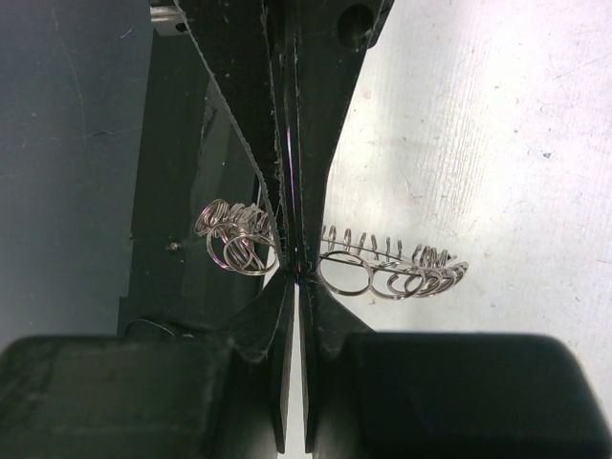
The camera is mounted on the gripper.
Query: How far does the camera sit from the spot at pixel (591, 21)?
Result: approximately 11.4 inches
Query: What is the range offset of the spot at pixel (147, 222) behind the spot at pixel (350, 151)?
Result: approximately 2.2 inches
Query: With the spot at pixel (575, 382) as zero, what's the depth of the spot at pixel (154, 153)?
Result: approximately 14.2 inches
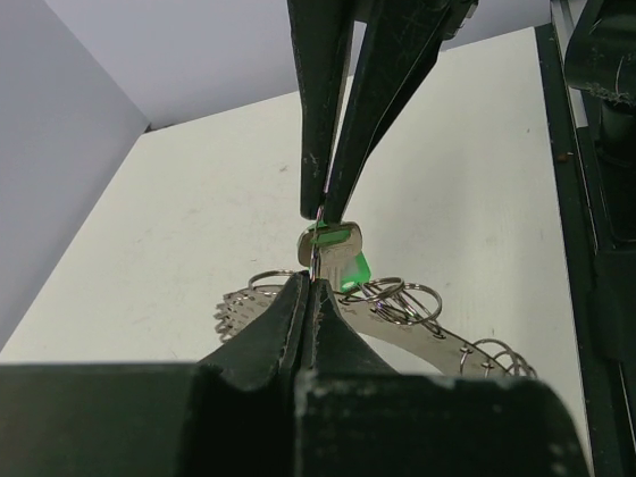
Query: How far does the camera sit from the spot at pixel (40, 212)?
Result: approximately 27.6 inches
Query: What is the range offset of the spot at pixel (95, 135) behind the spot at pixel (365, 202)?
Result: approximately 12.2 inches
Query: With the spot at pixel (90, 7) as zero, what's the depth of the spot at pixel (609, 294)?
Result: approximately -16.1 inches
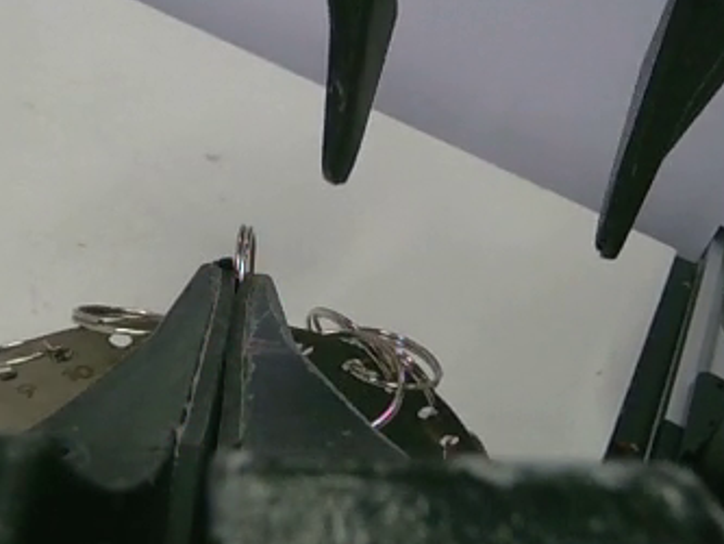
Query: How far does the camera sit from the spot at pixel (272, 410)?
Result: approximately 3.4 inches
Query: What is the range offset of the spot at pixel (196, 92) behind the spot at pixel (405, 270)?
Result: approximately 4.5 inches
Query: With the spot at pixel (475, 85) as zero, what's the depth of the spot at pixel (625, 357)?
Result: approximately -7.3 inches
